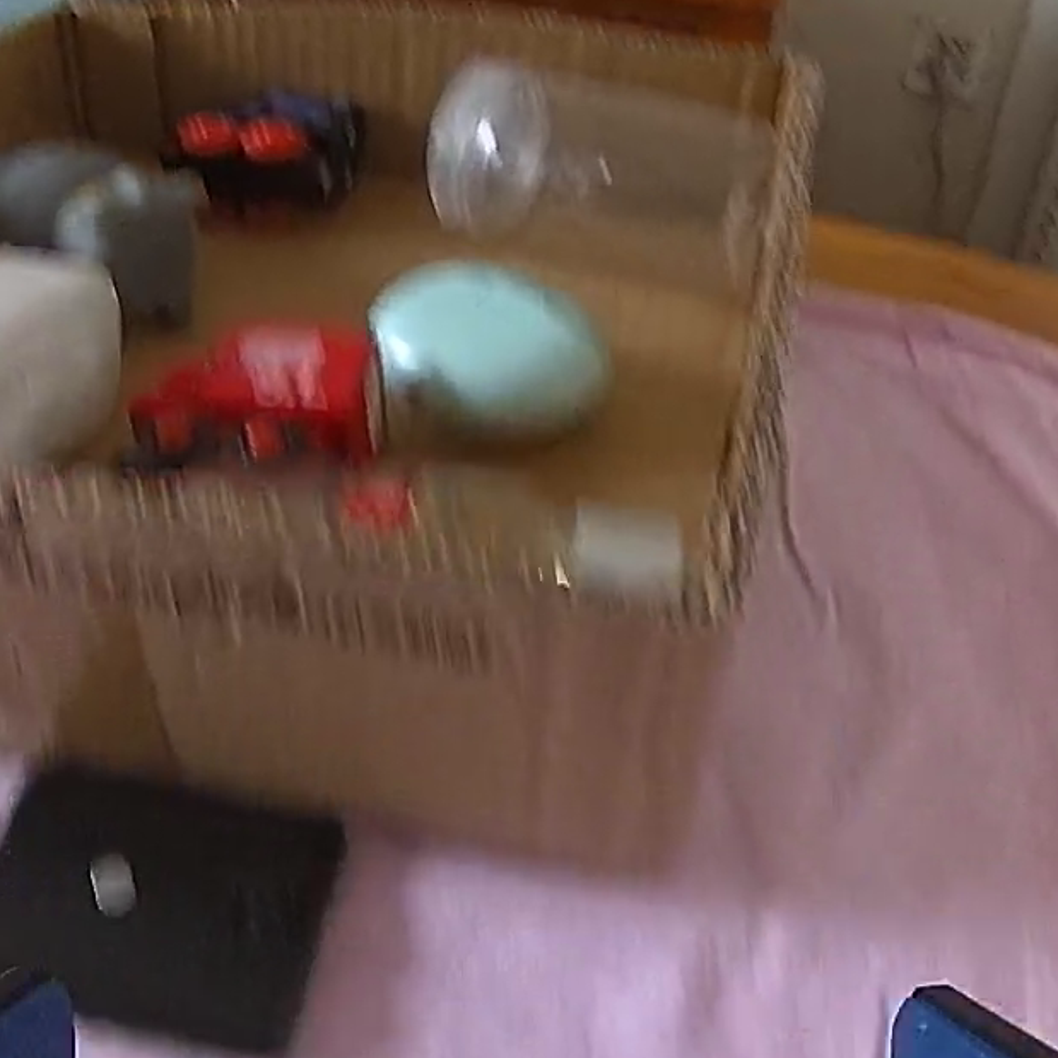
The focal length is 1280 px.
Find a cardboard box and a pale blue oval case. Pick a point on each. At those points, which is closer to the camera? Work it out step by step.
Cardboard box: at (258, 634), depth ~ 20.4 cm
Pale blue oval case: at (489, 356), depth ~ 27.9 cm
Comparison: 20.4 < 27.9
Answer: cardboard box
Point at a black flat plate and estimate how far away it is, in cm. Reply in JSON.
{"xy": [156, 908], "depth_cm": 22.4}
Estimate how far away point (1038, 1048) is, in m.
0.107
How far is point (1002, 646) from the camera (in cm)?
28.1
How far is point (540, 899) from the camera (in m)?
0.236
